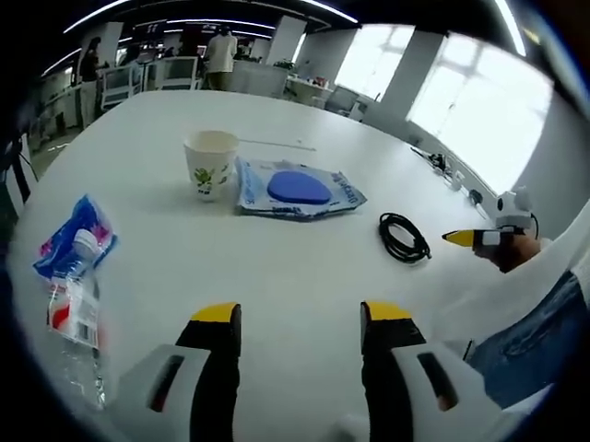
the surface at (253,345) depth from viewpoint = 0.14 m
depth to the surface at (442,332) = 0.20 m
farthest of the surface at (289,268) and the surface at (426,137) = the surface at (426,137)
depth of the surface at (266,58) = 4.07 m
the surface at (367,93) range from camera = 2.94 m
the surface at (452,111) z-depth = 1.61 m
